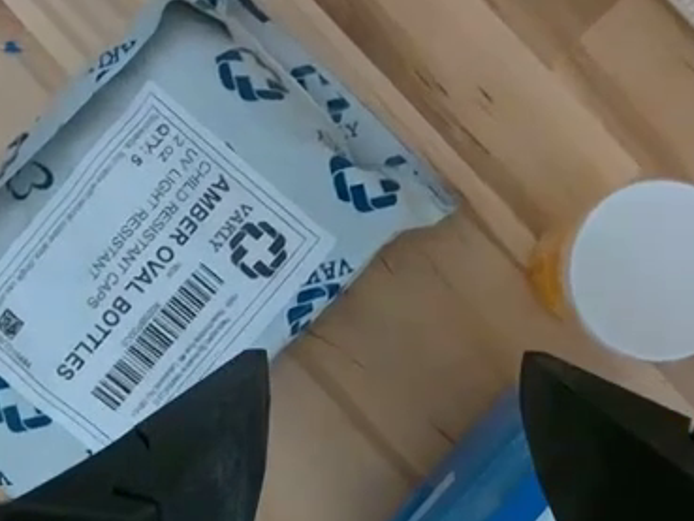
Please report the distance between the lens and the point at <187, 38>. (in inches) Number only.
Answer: 7.2
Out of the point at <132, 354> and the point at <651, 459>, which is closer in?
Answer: point at <651, 459>
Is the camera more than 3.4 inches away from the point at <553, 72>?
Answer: yes
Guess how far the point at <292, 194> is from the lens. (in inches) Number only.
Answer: 7.3
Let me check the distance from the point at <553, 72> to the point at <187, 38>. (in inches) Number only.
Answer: 5.0
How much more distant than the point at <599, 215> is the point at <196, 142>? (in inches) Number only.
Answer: 1.2
